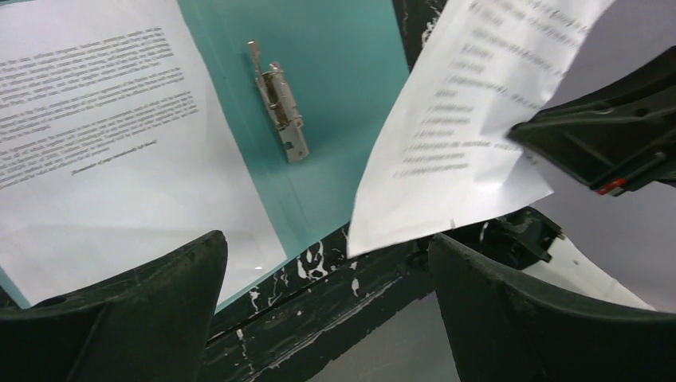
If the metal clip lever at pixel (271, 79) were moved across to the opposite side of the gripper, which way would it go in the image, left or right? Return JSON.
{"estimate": "right"}
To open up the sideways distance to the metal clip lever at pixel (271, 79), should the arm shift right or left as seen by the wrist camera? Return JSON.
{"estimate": "right"}
